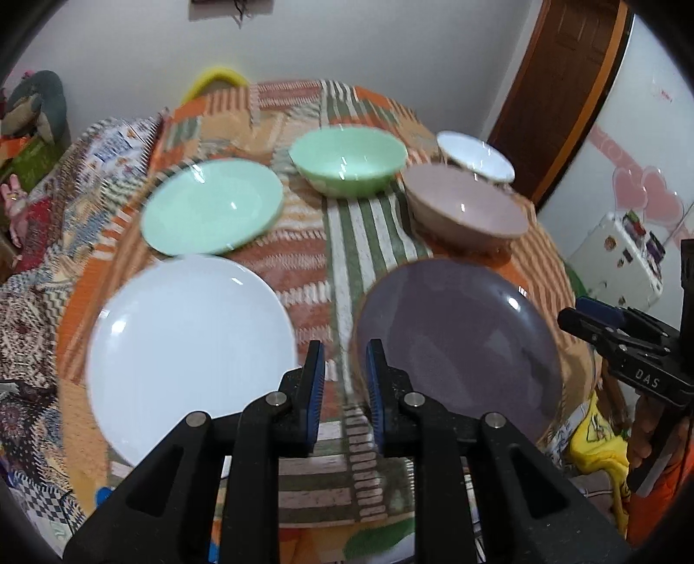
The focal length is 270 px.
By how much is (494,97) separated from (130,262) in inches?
100.71

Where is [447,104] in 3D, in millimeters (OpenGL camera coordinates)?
(756, 1335, -1596)

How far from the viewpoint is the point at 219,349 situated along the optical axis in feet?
0.616

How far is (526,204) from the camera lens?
0.361 meters

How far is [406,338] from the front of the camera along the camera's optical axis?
0.196 m

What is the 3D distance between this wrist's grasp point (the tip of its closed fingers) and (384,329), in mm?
71

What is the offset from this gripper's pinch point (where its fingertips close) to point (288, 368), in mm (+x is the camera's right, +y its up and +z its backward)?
(-41, -27, -47)

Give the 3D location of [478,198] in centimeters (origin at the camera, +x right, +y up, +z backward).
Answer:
(17.0, 10.7, -30.8)

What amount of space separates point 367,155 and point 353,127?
0.048 m

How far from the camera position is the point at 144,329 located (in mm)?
182

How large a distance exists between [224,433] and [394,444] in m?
0.051

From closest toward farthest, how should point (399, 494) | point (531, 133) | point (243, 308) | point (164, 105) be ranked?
1. point (399, 494)
2. point (243, 308)
3. point (164, 105)
4. point (531, 133)

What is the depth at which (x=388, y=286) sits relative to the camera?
0.219 m

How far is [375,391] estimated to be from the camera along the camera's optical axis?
0.083m

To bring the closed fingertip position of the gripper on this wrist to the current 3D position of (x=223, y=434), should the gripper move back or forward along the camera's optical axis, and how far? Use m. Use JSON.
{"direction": "back", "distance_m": 0.066}

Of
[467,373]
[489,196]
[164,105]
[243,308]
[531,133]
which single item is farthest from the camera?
[531,133]

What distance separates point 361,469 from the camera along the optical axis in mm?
140

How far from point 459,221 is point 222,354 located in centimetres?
22.8

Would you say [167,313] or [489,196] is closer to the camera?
[167,313]

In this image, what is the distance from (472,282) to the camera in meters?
0.234

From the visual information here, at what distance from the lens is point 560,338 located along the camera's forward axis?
0.227 m

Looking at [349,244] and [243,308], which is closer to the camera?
[243,308]

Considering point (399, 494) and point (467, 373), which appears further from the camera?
point (467, 373)

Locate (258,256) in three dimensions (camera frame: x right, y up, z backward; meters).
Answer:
(-0.086, 0.024, -0.248)

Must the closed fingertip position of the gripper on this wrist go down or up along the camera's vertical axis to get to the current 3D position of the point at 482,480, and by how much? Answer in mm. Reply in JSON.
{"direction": "down", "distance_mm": 19}

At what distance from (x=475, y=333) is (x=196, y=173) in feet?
1.280

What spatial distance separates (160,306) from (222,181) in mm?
197
